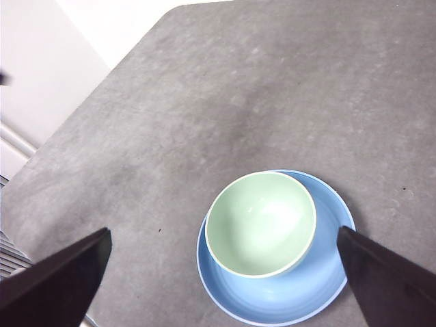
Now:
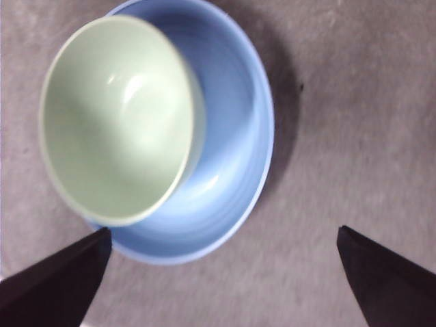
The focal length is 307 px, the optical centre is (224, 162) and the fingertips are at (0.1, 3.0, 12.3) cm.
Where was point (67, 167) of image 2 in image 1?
[212, 239]
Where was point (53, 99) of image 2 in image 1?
[220, 201]
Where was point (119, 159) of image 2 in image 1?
[237, 248]
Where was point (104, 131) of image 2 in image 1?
[233, 229]
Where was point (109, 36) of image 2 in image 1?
[266, 181]
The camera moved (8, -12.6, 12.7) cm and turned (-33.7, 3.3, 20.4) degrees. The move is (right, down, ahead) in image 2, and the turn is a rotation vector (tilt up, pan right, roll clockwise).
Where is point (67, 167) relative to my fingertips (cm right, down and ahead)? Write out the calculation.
In image 1: (212, 239)
Lens distortion: small
Without the rotation = (212, 239) rotated by (33.7, -3.3, -20.4) degrees = (189, 59)
Parallax in x = 189 − 67 = 122 px
Pixels from centre = 189 − 224 = -35 px
Depth = (focal length × move right − pixels from centre × move ahead) / parallax = (307 × 8 − (-35) × 12.7) / 122 = (2456 − (-444.5)) / 122 = 2900.5 / 122 = 23.8 cm
Right of the camera = (x − centre x) × depth / focal length = (67 − 224) × 23.8 / 307 = -12.2 cm
Down from the camera = (y − centre y) × depth / focal length = (167 − 162) × 23.8 / 307 = 0.4 cm
Offset = (right, down, depth) − fingertips = (-12.2, 0.4, 23.8) − (0.1, 3.0, 12.3) = (-12.3, -2.6, 11.5) cm
Is that point where the fingertips would close? no
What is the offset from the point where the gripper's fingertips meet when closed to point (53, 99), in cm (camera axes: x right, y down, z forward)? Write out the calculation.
In image 1: (220, 201)
Lens distortion: small
Without the rotation = (220, 201) rotated by (33.7, -3.3, -20.4) degrees = (181, 16)
Parallax in x = 181 − 53 = 128 px
Pixels from centre = 181 − 224 = -43 px
Depth = (focal length × move right − pixels from centre × move ahead) / parallax = (307 × 8 − (-43) × 12.7) / 128 = (2456 − (-546.1)) / 128 = 3002.1 / 128 = 23.5 cm
Right of the camera ≈ -12.9 cm
Down from the camera ≈ -4.8 cm
Offset = (right, down, depth) − fingertips = (-12.9, -4.8, 23.5) − (0.1, 3.0, 12.3) = (-13.0, -7.8, 11.2) cm
Is that point where the fingertips would close? no
